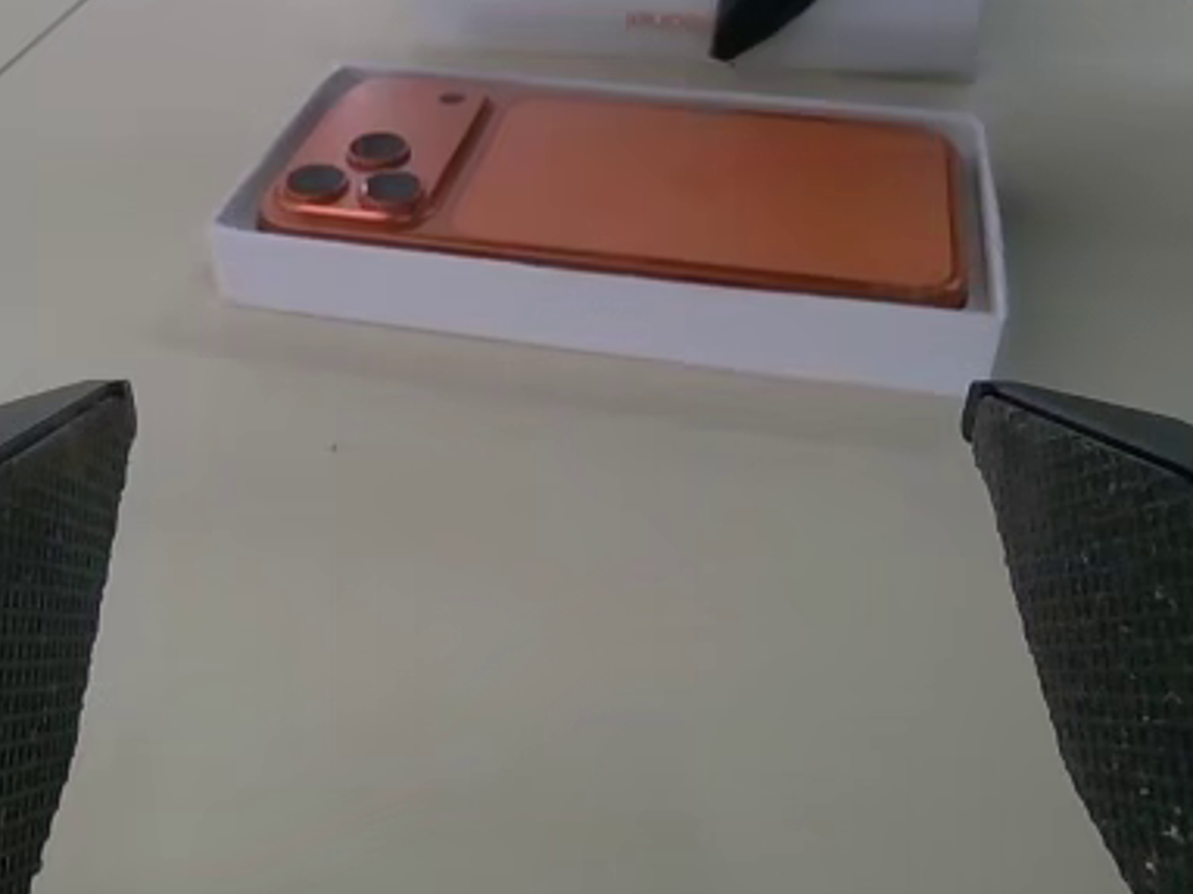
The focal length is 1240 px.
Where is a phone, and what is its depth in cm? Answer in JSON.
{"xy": [842, 207], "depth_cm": 27.6}
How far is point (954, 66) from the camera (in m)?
0.36
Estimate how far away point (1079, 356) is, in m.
0.26
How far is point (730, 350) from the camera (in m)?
0.26
